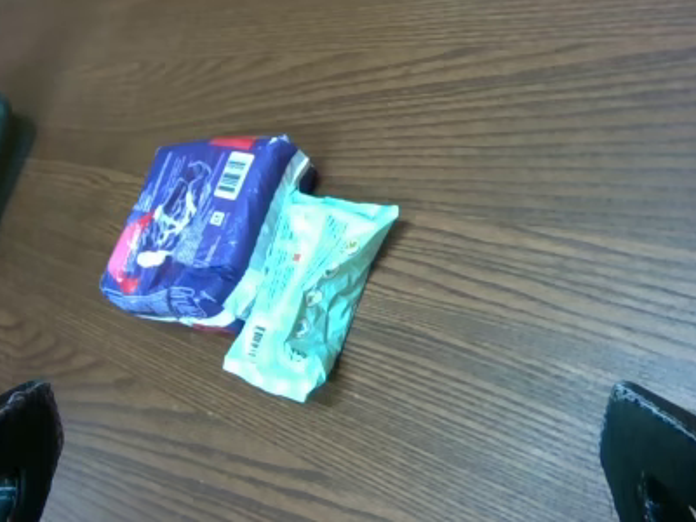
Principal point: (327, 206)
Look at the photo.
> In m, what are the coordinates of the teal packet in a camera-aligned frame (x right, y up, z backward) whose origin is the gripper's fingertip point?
0.002, 0.018, -0.246
